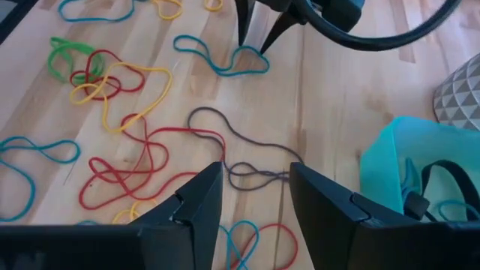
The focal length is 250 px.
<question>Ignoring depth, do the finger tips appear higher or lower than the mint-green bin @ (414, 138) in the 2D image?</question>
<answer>Lower.</answer>
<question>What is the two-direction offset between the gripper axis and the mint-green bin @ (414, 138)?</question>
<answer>Right: 16.4 cm, down: 3.3 cm.</answer>
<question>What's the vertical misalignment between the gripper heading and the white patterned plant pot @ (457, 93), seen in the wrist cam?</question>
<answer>Up: 0.2 cm.</answer>
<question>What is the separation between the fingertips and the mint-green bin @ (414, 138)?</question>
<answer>Around 21.1 cm.</answer>
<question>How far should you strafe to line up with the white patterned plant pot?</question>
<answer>Right: 23.9 cm.</answer>
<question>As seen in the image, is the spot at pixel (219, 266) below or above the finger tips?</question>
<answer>Below.</answer>
